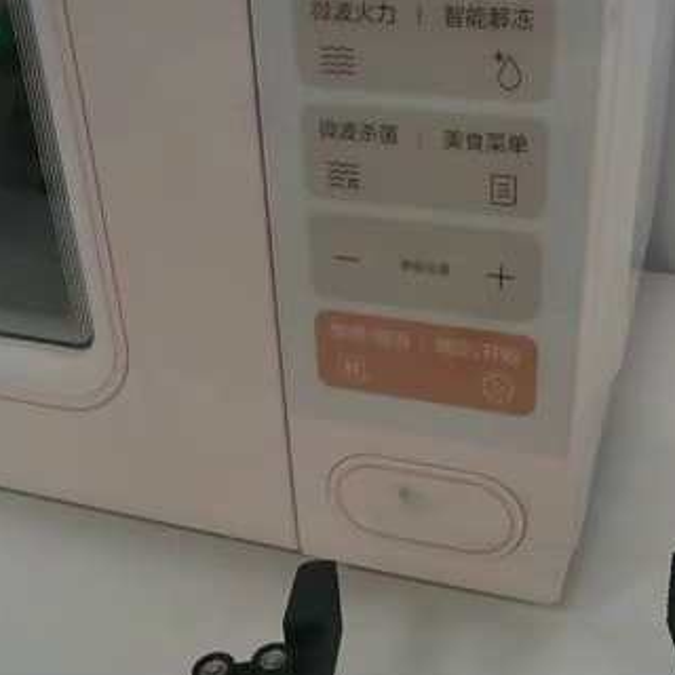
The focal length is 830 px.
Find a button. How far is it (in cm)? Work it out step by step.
Pixel: (435, 507)
Opposite edges: (329, 487), (524, 524)
Size in pixels = √((524 − 329)² + (524 − 487)²) = 198 px
True size ≈ 5.7 cm
Distance from the camera = focal length × true size / size in pixels = 830 × 5.7 / 198 = 23.9 cm
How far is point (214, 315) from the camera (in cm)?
22.5
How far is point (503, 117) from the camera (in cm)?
18.0
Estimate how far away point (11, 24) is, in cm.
20.8
